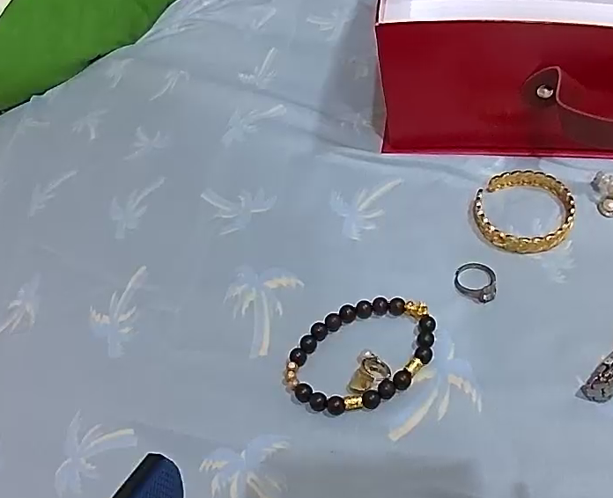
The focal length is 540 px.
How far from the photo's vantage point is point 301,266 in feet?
0.960

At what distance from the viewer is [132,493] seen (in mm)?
93

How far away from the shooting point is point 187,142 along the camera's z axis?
401 mm

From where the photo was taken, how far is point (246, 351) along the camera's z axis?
26.3cm

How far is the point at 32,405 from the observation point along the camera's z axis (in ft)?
0.879

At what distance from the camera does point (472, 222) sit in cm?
28.9

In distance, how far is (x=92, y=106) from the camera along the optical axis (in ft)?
1.609

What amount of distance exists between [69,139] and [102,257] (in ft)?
0.605

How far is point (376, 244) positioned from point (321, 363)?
3.04 inches

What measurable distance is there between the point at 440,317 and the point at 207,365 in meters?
0.117

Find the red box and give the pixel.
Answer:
(602, 111)

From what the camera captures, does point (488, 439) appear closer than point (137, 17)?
Yes

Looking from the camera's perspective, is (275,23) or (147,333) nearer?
(147,333)

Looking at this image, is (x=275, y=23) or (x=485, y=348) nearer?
(x=485, y=348)

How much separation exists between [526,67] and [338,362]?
0.192 meters

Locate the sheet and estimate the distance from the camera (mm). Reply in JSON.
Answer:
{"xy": [65, 216], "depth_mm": 376}

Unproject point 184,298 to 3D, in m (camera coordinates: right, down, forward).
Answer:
(-0.068, 0.026, 0.294)

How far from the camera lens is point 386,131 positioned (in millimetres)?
351

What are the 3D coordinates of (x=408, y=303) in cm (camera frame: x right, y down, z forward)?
(4.8, 2.6, 25.4)

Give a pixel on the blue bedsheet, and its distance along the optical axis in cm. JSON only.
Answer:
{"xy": [65, 269], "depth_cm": 33.5}
